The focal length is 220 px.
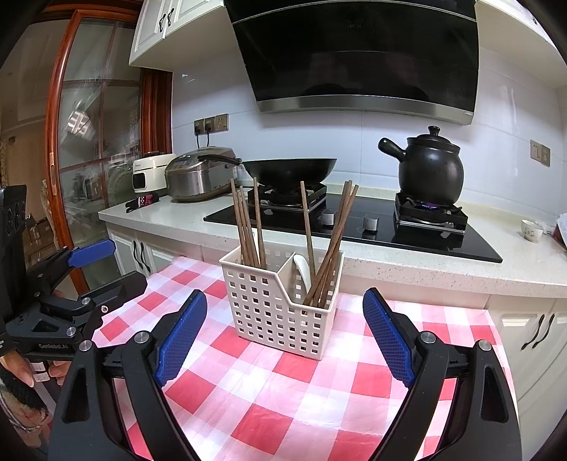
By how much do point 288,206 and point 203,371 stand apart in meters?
0.51

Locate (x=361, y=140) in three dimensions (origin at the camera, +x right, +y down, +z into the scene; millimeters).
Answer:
(326, -379, 836)

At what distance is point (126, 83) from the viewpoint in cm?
90.3

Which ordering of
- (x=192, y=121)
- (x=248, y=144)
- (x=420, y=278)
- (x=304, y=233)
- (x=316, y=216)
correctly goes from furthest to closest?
1. (x=192, y=121)
2. (x=248, y=144)
3. (x=316, y=216)
4. (x=304, y=233)
5. (x=420, y=278)

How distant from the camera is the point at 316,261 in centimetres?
30.9

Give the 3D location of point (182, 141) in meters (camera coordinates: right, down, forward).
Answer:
(-0.640, -0.568, 1.212)

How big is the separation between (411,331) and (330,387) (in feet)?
0.75

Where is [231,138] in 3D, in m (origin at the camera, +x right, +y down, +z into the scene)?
(-0.275, -0.484, 1.074)

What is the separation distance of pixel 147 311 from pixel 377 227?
55.7cm

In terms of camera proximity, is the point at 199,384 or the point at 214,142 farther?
the point at 214,142

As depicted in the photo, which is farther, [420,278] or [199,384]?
[420,278]

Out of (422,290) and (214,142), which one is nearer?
(422,290)

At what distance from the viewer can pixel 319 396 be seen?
222 mm

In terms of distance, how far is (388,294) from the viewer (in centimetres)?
39.2

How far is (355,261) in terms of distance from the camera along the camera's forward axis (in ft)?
1.26

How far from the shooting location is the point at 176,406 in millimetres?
192

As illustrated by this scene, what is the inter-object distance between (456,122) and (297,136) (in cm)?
71.4

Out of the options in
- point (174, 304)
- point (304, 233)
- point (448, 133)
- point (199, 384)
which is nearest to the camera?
point (199, 384)

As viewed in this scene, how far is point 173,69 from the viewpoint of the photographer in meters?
1.04

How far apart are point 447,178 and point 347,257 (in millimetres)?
364

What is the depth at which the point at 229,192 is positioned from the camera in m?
1.01

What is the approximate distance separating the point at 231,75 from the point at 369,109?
0.74m

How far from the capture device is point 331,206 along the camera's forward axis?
694 mm
